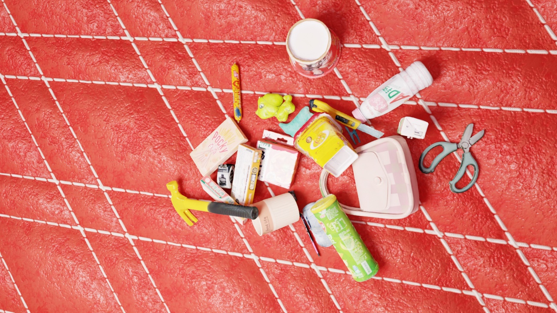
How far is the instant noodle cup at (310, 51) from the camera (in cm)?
98.5
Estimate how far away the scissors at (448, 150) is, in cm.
95.7
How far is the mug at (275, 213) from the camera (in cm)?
102.3
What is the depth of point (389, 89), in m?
0.932
